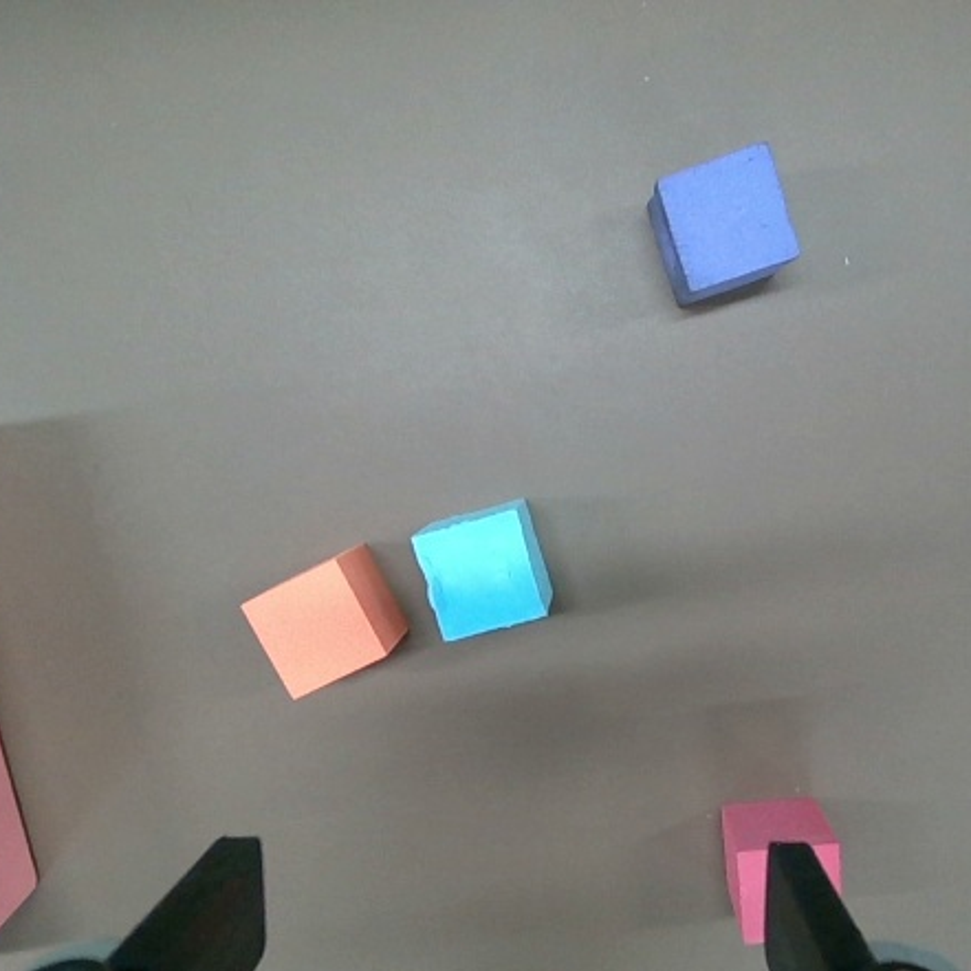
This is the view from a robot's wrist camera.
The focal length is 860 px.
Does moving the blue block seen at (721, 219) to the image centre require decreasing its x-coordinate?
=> yes
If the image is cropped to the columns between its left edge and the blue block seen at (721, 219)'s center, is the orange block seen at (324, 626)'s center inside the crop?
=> yes
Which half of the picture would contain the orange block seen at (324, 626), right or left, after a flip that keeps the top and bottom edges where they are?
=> right
